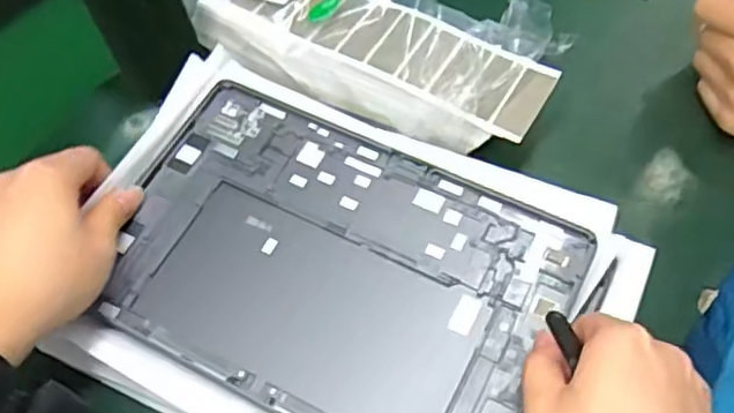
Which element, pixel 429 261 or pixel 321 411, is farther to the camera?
pixel 429 261

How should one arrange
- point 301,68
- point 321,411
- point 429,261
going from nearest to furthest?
point 321,411 → point 429,261 → point 301,68

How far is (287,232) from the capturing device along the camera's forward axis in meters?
0.42

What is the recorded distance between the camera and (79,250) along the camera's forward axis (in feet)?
1.22

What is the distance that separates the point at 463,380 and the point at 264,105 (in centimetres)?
21.2

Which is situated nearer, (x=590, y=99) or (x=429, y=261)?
(x=429, y=261)

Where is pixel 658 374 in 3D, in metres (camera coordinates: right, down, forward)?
(0.125, 0.072, 0.313)

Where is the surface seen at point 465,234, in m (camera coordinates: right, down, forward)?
(0.056, 0.016, 0.418)

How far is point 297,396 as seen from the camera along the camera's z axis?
376 mm

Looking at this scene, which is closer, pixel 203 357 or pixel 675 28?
pixel 203 357

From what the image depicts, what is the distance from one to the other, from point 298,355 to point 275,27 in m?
0.21

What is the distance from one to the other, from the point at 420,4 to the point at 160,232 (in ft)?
0.69

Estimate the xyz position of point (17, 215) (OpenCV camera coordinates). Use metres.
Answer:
(-0.167, 0.004, 0.359)

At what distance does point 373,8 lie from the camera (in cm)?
46.5

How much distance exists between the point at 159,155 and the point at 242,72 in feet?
0.25

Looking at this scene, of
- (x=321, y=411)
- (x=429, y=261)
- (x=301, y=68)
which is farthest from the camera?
(x=301, y=68)

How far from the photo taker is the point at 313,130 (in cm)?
45.8

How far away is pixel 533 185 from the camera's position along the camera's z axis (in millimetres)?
433

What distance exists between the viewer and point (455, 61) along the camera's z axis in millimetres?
449

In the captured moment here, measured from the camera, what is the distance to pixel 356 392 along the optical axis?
1.240ft

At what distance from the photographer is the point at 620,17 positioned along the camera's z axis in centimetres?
51.7

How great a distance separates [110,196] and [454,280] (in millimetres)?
198

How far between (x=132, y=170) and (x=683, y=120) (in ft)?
1.14
